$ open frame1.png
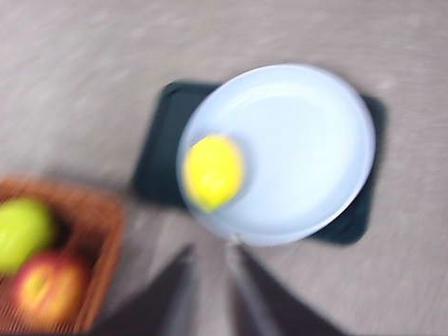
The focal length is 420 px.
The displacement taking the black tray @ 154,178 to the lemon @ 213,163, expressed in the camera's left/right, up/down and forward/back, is 2.7 inches right, 0.6 inches up and 3.1 inches back.
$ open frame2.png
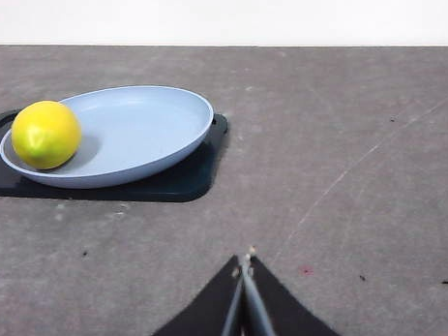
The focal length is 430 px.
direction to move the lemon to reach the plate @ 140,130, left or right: right
